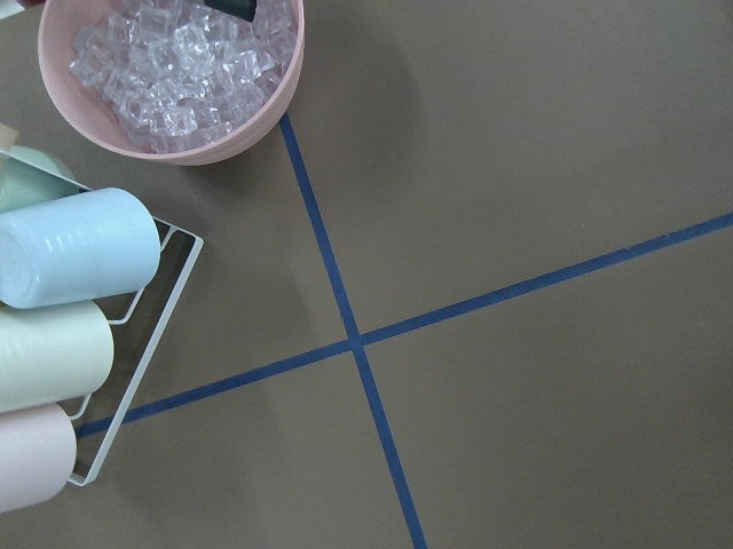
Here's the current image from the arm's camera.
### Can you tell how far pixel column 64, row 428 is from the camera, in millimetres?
354 millimeters.

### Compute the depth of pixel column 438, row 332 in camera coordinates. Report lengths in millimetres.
439 millimeters.

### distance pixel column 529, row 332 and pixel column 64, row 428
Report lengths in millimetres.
348 millimeters.

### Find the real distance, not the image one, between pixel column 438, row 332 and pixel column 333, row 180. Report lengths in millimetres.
158 millimeters.

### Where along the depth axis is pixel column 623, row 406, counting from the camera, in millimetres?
422 millimeters.

